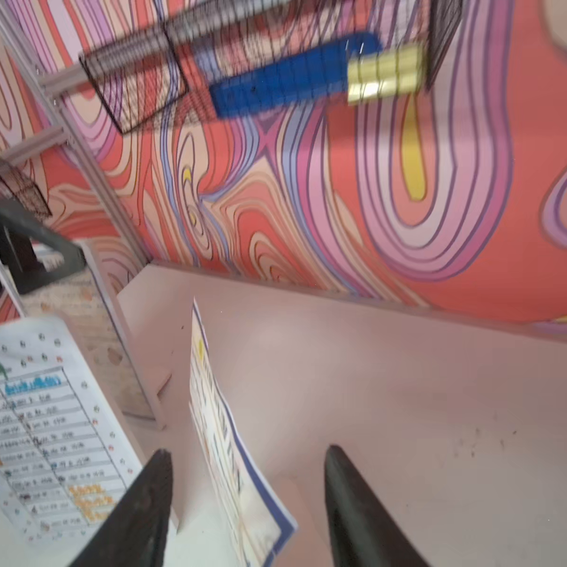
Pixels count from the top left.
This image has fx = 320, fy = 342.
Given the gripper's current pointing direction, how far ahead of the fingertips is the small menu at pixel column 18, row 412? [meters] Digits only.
0.191
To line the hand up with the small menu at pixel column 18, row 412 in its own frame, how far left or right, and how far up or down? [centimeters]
25.9 to the left and 18.9 down
